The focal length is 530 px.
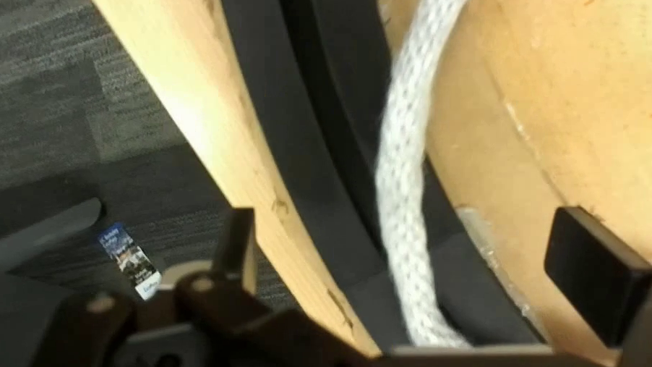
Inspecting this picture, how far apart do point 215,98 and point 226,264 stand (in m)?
0.181

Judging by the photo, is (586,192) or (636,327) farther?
(586,192)

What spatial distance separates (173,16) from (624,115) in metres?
0.240

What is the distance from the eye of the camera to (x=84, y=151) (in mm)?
1203

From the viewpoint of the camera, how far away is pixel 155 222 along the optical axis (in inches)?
46.90

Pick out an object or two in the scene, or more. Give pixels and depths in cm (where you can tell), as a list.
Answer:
- black board [290,114]: 22.4 cm
- white rope [401,163]

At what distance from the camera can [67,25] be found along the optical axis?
117.3 centimetres

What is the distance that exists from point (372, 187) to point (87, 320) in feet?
0.480

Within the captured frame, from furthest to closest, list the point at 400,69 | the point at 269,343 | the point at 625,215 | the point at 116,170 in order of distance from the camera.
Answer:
1. the point at 116,170
2. the point at 625,215
3. the point at 400,69
4. the point at 269,343

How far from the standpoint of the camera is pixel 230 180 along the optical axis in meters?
0.297

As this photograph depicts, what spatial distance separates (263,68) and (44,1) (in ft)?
3.870

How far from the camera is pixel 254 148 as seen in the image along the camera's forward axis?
0.938ft

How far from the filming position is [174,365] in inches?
4.36

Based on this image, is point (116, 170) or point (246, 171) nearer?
point (246, 171)

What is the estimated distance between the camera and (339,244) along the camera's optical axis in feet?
0.751

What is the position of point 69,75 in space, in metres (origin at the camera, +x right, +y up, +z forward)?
(-0.575, 0.241, 1.187)

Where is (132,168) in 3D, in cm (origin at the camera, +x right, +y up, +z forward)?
(-43.5, 3.4, 118.5)

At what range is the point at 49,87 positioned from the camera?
1.200m
